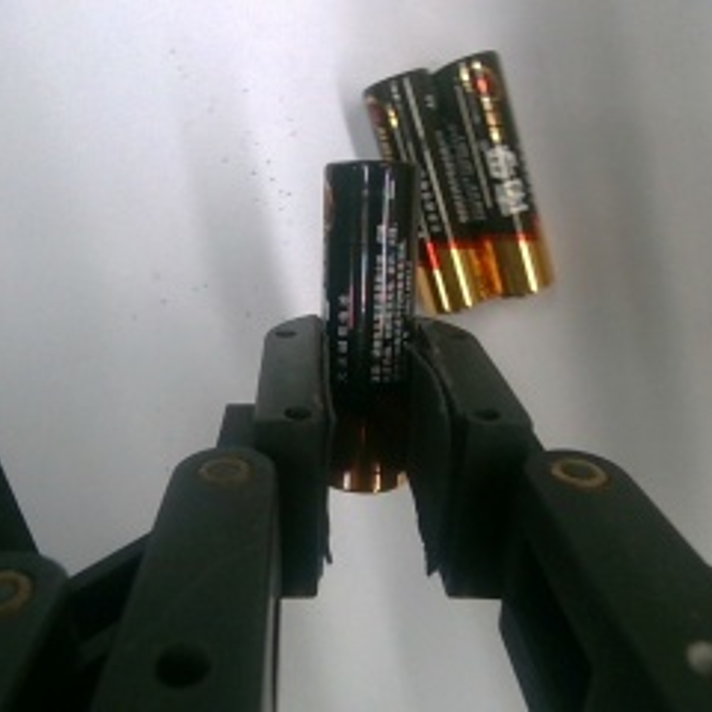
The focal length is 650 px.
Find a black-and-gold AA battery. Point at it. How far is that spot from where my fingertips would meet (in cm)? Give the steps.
Where the fingertips would meet: at (364, 393), depth ≈ 11.2 cm
Black-and-gold AA battery: at (470, 81), depth ≈ 12.5 cm
Ahead = object depth - fingertip depth = 12.5 - 11.2 = 1.3 cm
Right of the fingertips ≈ 2.2 cm
Down from the fingertips ≈ -6.0 cm
Distance = sqrt(ahead^2 + right^2 + down^2) = sqrt(1.3^2 + 2.2^2 + (-6.0)^2) = 6.5 cm
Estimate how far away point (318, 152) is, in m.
0.14
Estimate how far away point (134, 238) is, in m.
0.14
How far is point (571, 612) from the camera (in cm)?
6.0
